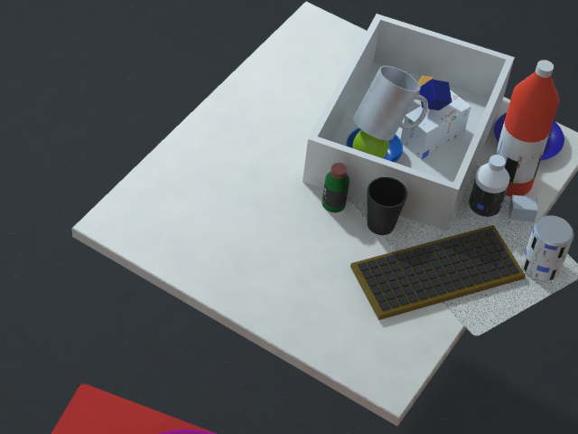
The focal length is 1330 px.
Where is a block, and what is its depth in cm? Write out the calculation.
Location: (523, 208)
Opposite edges: (509, 207), (538, 210)
Span in pixels = sqrt((538 - 509)**2 + (210 - 207)**2) = 29 px
True span ~ 5.6 cm
Depth = focal length * true span / span in pixels = 1330 * 5.6 / 29 = 256.8 cm
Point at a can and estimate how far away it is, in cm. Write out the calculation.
Location: (547, 248)
Opposite edges: (535, 279), (558, 217)
Span in pixels = sqrt((558 - 535)**2 + (279 - 217)**2) = 66 px
True span ~ 12.6 cm
Depth = focal length * true span / span in pixels = 1330 * 12.6 / 66 = 253.9 cm
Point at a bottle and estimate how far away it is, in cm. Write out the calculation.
Location: (336, 188)
Opposite edges: (324, 185), (348, 189)
Span in pixels = sqrt((348 - 324)**2 + (189 - 185)**2) = 24 px
True span ~ 4.6 cm
Depth = focal length * true span / span in pixels = 1330 * 4.6 / 24 = 254.9 cm
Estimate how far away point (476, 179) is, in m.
2.525
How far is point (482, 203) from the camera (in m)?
2.541
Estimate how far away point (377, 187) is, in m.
2.514
